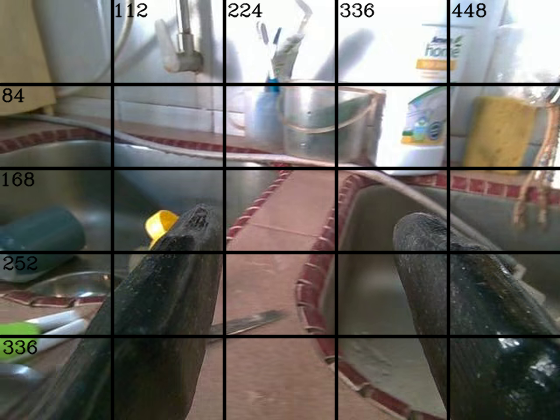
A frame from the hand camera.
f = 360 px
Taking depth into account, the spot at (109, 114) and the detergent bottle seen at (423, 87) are 21.0 in apart.
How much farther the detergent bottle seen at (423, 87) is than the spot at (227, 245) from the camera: 4.2 in.
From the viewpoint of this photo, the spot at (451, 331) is 2.7 in away.
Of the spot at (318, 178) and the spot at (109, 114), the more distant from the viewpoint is the spot at (109, 114).
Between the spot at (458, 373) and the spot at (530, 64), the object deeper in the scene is the spot at (530, 64).
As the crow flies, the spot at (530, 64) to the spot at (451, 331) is 15.9 in.
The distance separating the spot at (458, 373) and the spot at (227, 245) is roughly 8.5 in.
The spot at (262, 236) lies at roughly 11.1 in from the camera.
